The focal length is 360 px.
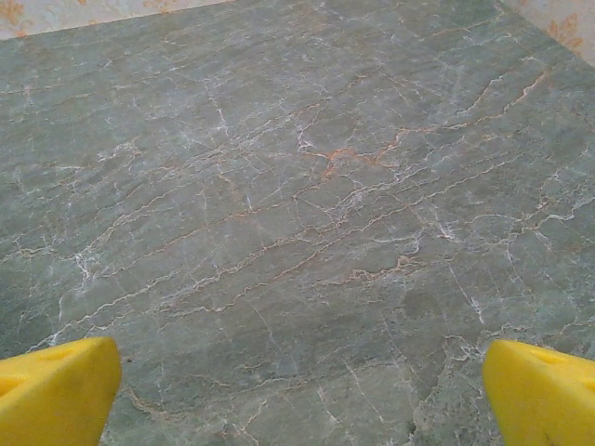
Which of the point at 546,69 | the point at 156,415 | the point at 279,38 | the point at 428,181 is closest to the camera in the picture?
the point at 156,415

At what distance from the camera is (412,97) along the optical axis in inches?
10.05

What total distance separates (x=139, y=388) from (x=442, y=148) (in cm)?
20.4

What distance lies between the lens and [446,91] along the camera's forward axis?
257mm

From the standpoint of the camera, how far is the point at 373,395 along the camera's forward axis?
0.141 meters

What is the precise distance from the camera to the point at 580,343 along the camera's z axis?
147 mm

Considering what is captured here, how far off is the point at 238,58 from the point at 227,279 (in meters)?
0.210

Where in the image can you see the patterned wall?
[93, 10]

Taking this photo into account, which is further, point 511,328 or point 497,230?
point 497,230

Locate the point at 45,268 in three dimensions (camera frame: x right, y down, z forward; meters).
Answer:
(-0.133, 0.026, 0.187)

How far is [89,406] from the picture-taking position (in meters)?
0.082

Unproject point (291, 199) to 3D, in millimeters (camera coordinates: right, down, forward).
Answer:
(-6, -12, 205)

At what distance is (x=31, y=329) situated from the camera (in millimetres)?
167

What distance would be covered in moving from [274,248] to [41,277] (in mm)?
121

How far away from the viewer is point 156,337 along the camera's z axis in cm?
16.1

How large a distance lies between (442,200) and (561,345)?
85 mm

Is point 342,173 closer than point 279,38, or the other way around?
point 342,173

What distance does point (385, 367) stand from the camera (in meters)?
0.147
